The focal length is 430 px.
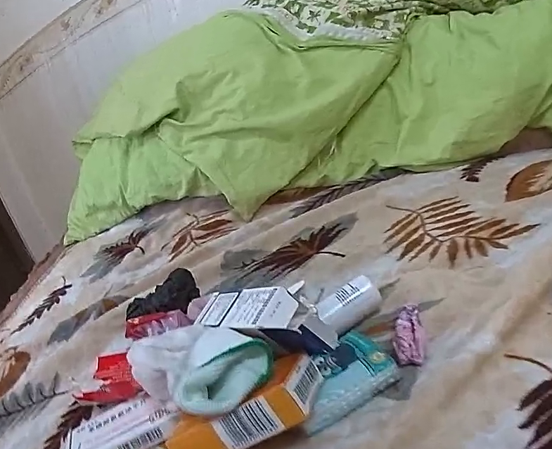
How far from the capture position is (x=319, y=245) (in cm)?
47.6

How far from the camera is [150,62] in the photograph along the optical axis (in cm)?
78.8

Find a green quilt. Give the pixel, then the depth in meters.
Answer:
(359, 110), 0.635 meters

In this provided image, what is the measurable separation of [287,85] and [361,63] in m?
0.114

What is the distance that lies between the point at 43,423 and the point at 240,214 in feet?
1.257

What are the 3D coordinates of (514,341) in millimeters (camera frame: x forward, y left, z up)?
(249, -159, -73)

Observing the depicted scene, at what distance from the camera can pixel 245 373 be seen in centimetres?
23.3

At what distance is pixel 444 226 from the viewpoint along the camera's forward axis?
425 millimetres

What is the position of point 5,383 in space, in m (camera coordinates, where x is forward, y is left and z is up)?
(0.456, 0.363, -0.169)

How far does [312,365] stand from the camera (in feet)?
0.806

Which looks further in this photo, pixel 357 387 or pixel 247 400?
pixel 357 387

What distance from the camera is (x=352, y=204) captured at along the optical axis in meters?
0.547

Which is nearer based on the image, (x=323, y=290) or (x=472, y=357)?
(x=472, y=357)

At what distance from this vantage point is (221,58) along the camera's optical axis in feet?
2.208

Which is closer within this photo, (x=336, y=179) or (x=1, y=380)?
(x=1, y=380)

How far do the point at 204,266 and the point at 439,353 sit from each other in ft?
1.041

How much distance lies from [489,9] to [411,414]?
2.464 ft

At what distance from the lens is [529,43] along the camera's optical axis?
0.530 m
